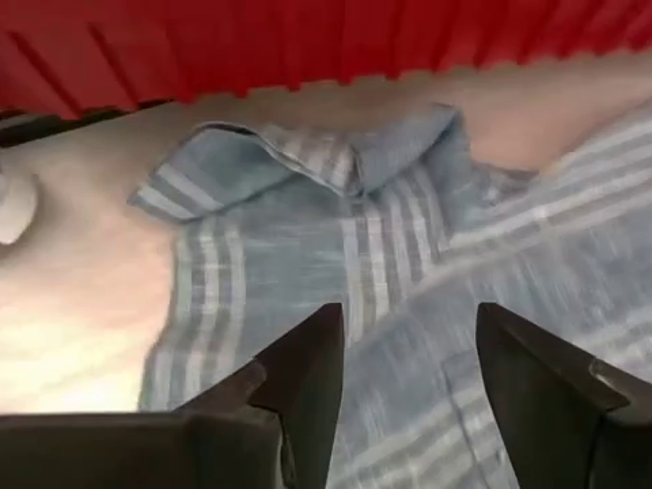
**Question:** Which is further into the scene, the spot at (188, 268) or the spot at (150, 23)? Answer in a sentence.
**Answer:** Between the spot at (150, 23) and the spot at (188, 268), the one that lies farther from the camera is the spot at (188, 268).

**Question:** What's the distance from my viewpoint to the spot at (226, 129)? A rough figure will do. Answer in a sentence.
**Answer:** The distance from the camera to the spot at (226, 129) is 27 centimeters.

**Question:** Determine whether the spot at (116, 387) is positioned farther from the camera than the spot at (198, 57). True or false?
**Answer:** true

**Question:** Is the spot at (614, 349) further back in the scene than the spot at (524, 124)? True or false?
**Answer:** false

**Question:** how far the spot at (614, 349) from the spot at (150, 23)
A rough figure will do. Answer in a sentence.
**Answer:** The spot at (150, 23) lies at a distance from the spot at (614, 349) of about 31 centimeters.

